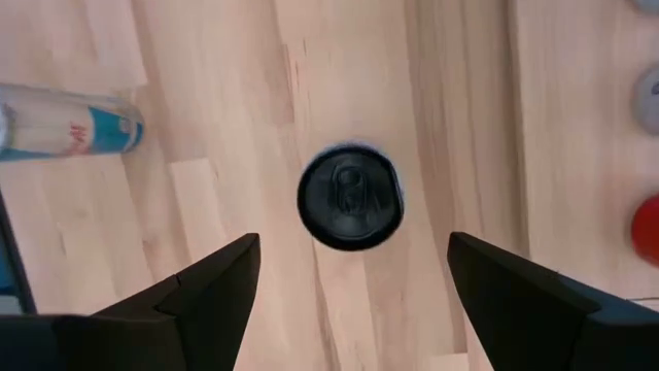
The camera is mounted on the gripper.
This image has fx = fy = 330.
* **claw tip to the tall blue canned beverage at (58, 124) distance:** 25 cm.
